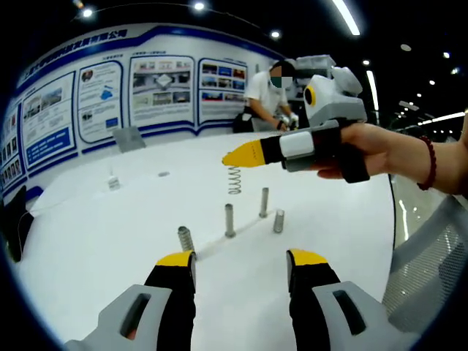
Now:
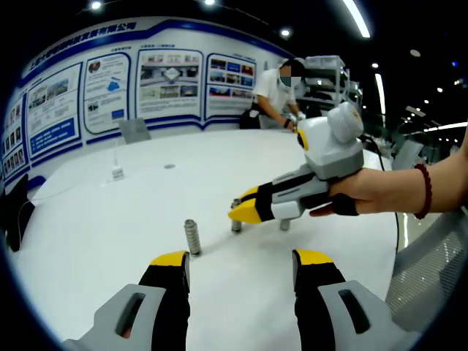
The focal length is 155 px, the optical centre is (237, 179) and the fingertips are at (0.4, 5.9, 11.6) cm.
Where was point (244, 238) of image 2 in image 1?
[238, 241]
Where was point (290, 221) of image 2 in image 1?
[283, 222]
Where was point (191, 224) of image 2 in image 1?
[184, 231]
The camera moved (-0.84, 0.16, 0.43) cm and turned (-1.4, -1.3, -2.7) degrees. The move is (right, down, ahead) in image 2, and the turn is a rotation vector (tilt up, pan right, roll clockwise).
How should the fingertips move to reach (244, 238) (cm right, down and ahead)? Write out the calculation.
In image 1: (238, 241)
Lens distortion: small
Without the rotation = (238, 241) rotated by (1.4, 1.3, 2.7) degrees = (239, 237)
Shift in x = 239 - 244 = -5 px, too small to triangulate
Depth by eye ≈ 22.3 cm
Right of the camera ≈ 1.0 cm
Down from the camera ≈ 8.9 cm
Offset = (right, down, depth) - fingertips = (1.0, 8.9, 22.3) - (0.4, 5.9, 11.6) = (0.6, 3.0, 10.7) cm
Is that point where the fingertips would close? no
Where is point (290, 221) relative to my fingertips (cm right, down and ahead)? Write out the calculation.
In image 1: (283, 222)
Lens distortion: small
Without the rotation = (283, 222) rotated by (1.4, 1.3, 2.7) degrees = (285, 220)
Shift in x = 285 - 290 = -5 px, too small to triangulate
Depth by eye ≈ 24.5 cm
Right of the camera ≈ 8.8 cm
Down from the camera ≈ 7.1 cm
Offset = (right, down, depth) - fingertips = (8.8, 7.1, 24.5) - (0.4, 5.9, 11.6) = (8.4, 1.2, 12.9) cm
Is that point where the fingertips would close? no
